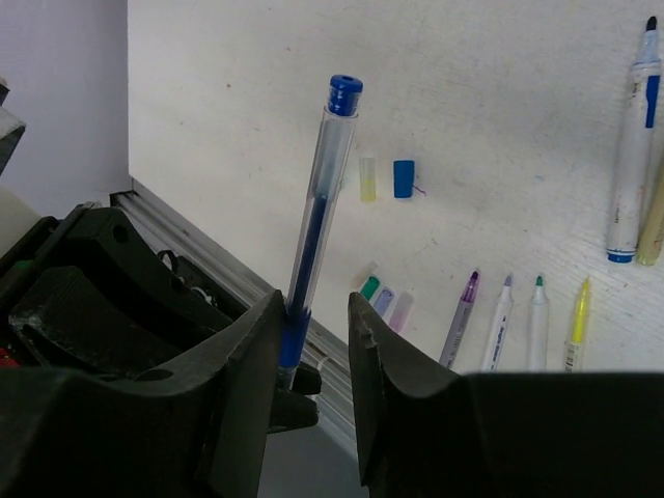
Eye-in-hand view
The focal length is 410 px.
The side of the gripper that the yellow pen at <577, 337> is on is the right.
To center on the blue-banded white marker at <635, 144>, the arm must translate right.
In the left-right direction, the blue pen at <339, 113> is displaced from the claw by 8 mm right.
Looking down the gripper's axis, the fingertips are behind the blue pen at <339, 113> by 10 mm.
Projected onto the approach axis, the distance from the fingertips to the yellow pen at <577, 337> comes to 53 mm.
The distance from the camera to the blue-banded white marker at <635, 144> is 237 mm.
